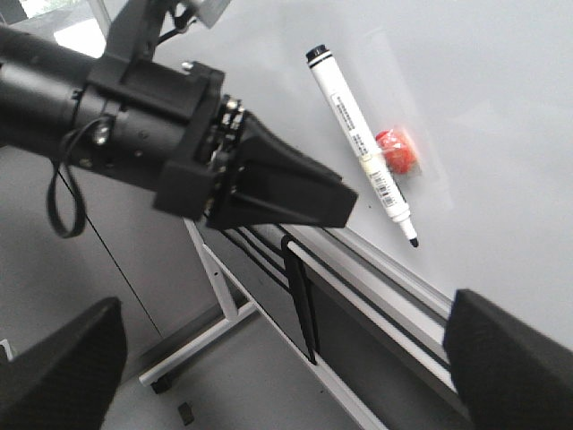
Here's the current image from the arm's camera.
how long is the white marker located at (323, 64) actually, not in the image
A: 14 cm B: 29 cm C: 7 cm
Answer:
A
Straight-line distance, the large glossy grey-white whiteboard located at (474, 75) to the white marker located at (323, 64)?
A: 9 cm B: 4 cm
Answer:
A
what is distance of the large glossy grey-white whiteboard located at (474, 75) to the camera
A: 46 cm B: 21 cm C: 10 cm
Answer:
B
